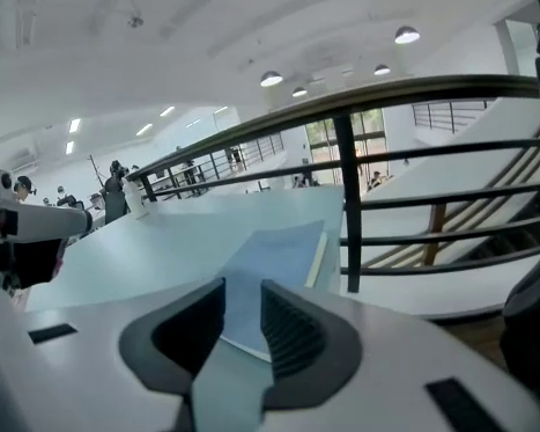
Estimate the distance between the camera and the point at (352, 264).
[A] 78.4 centimetres
[B] 161.0 centimetres
Answer: [A] 78.4 centimetres
How distant is the point at (353, 200) from the notebook at (279, 261)?
[A] 101.6 centimetres
[B] 48.2 centimetres
Answer: [B] 48.2 centimetres
The notebook at (279, 261) — depth?
[A] 27.3 centimetres
[B] 18.2 centimetres
Answer: [A] 27.3 centimetres
How much further away from here is the point at (353, 200) than the point at (287, 219)?
[A] 23.6 centimetres
[B] 14.5 centimetres
Answer: [A] 23.6 centimetres
Estimate depth: the point at (169, 38).
[A] 93.0 centimetres
[B] 950.6 centimetres
[C] 201.9 centimetres
[D] 438.1 centimetres
Answer: [C] 201.9 centimetres
Which is closest to the camera between the point at (216, 74) and the point at (268, 255)?
[A] the point at (268, 255)
[B] the point at (216, 74)
Answer: [A] the point at (268, 255)
How far into the scene is the point at (322, 42), counting from the camera?
[A] 234.9 centimetres
[B] 338.4 centimetres
[C] 163.1 centimetres
[D] 113.3 centimetres
Answer: [B] 338.4 centimetres
